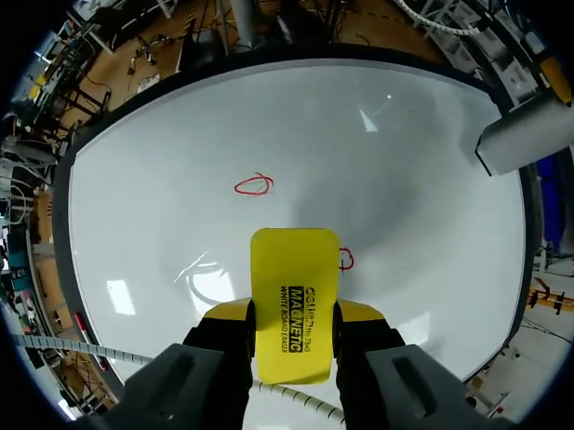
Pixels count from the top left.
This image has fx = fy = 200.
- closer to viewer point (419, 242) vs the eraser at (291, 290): the eraser at (291, 290)
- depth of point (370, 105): 18.2 cm
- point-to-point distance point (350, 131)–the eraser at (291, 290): 16.4 cm
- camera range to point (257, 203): 18.1 cm
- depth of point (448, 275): 17.1 cm
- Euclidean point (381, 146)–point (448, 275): 17.7 cm
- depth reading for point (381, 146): 18.0 cm
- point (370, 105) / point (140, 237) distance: 30.5 cm
